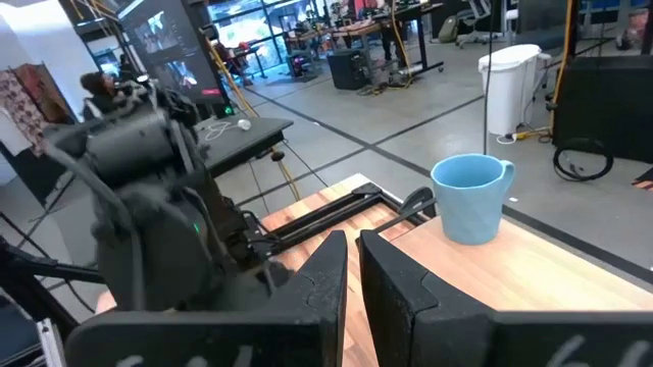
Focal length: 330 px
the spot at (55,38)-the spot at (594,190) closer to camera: the spot at (594,190)
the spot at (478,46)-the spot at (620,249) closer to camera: the spot at (620,249)
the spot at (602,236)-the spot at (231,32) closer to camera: the spot at (602,236)
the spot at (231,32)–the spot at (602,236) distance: 5.6 metres
